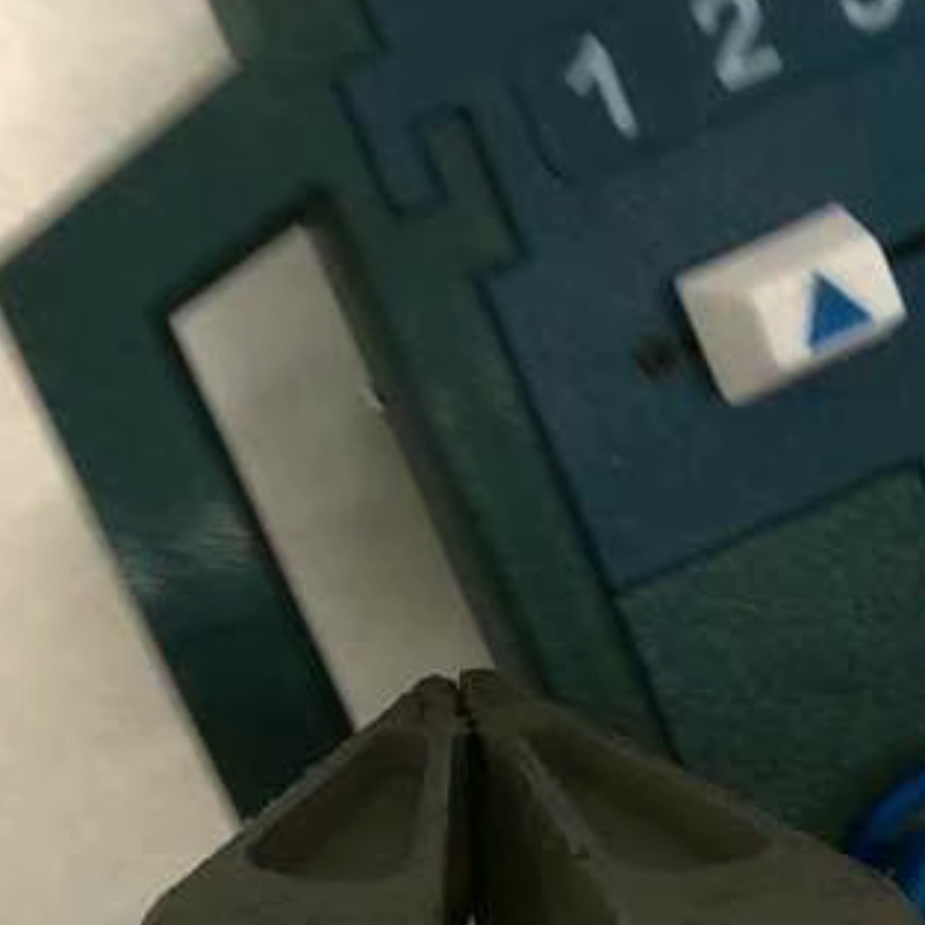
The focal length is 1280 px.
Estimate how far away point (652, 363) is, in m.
0.136
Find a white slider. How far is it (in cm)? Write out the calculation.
Location: (788, 299)
Endpoints: (699, 345), (887, 259)
Apparent size = √((887 − 699)² + (345 − 259)²) = 207 px
Physical size ≈ 2.0 cm
Depth = focal length × physical size ÷ apparent size = 1280 × 2.0 ÷ 207 = 12.4 cm
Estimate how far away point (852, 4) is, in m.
0.132
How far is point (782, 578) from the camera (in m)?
0.140
